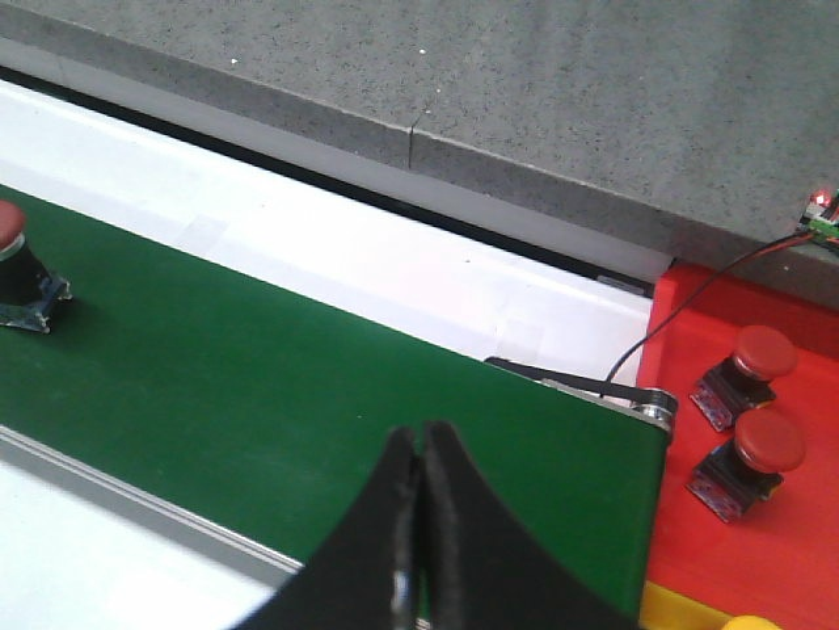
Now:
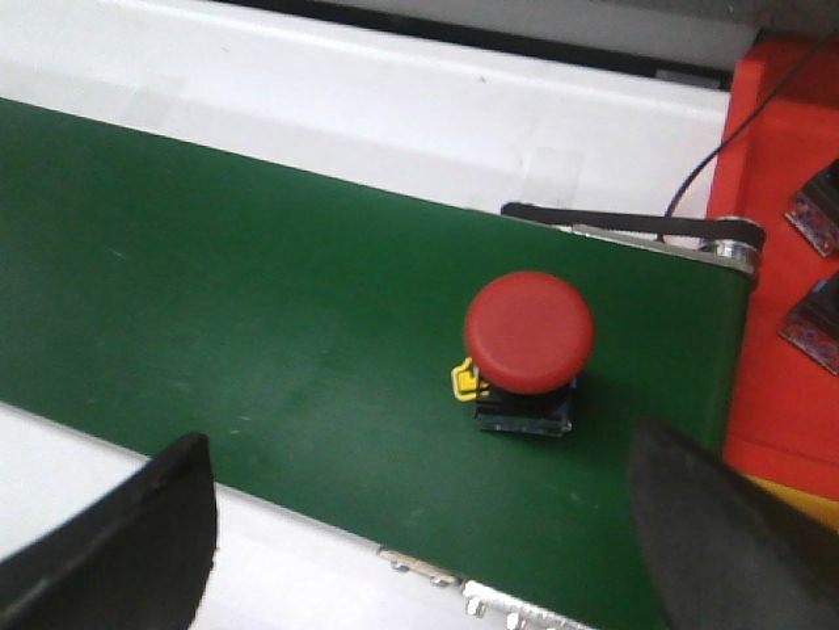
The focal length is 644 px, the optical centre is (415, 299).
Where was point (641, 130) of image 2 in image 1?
[586, 317]
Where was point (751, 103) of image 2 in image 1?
[668, 309]
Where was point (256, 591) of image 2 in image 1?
out of view
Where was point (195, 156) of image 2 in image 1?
[252, 287]
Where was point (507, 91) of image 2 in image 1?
[487, 272]
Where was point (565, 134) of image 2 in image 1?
[529, 311]
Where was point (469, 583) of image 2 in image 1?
out of view
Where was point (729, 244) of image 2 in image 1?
[653, 408]
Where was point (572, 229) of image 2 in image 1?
[538, 381]
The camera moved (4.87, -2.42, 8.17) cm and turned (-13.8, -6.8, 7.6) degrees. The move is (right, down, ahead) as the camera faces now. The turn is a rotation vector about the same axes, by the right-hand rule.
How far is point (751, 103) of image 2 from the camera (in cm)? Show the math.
In image 1: (668, 309)
Lens distortion: small
With the camera's turn undone = (668, 309) rotated by (13.8, 6.8, -7.6) degrees = (760, 105)
Parallax in x = 760 - 751 = 9 px, too small to triangulate
Depth by eye: about 35.3 cm
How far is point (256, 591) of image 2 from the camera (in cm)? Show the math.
In image 1: out of view, so can't triangulate
Depth by eye: about 30.4 cm
